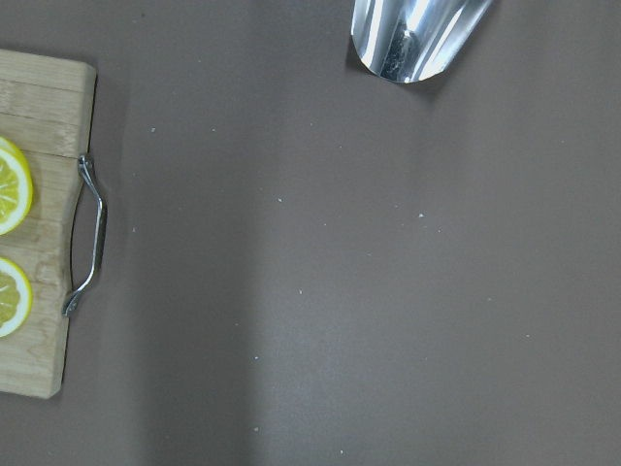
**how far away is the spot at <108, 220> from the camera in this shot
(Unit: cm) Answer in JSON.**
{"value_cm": 32.8}

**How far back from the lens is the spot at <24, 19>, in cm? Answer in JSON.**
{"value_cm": 31.5}

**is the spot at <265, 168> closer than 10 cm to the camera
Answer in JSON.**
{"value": false}

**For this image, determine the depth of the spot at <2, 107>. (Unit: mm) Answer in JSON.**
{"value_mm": 303}

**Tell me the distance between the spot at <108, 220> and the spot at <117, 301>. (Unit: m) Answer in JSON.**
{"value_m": 0.060}

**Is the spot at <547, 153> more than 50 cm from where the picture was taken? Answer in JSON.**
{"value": false}

